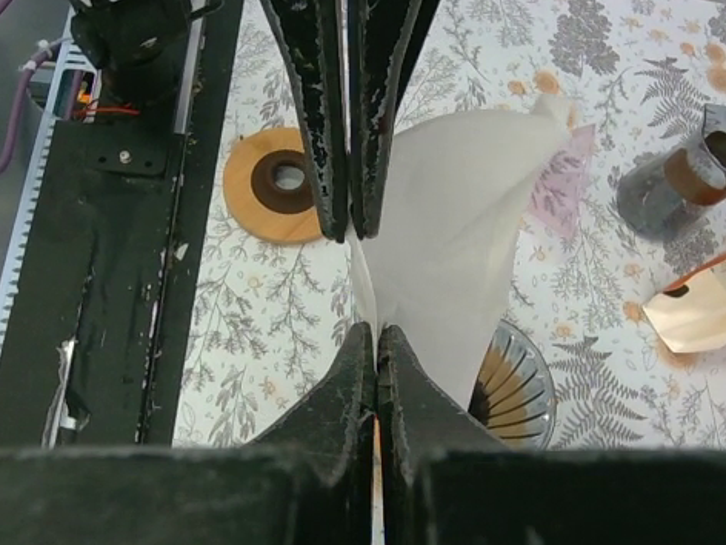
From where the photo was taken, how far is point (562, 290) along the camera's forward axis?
0.588 metres

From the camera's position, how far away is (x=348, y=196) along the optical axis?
129 millimetres

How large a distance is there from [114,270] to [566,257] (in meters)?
0.427

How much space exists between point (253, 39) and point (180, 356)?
0.341 meters

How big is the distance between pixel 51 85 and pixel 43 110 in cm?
2.8

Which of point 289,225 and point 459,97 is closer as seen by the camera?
point 289,225

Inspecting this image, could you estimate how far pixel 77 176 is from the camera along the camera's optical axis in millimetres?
548

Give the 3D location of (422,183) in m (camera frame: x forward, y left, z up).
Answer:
(0.166, -0.016, 0.024)

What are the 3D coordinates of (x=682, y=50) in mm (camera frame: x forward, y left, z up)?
(729, -398, 277)

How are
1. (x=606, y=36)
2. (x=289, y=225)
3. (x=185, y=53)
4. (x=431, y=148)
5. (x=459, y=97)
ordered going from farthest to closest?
1. (x=606, y=36)
2. (x=459, y=97)
3. (x=185, y=53)
4. (x=289, y=225)
5. (x=431, y=148)

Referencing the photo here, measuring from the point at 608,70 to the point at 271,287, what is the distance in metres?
0.474

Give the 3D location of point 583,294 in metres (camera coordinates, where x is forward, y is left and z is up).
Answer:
(0.590, -0.219, -0.022)

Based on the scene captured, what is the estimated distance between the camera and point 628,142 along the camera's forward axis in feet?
2.182

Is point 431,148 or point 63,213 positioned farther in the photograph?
point 63,213

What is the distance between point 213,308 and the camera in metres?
0.531

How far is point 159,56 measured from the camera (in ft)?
1.733

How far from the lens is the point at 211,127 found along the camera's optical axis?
59.6 cm

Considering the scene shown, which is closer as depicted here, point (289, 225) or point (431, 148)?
point (431, 148)

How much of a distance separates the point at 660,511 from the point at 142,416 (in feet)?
1.673

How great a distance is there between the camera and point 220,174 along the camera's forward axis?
1.889ft

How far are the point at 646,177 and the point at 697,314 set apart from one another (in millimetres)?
146

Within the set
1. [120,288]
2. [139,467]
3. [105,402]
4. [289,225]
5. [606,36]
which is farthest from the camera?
[606,36]

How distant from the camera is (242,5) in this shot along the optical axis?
0.650 meters
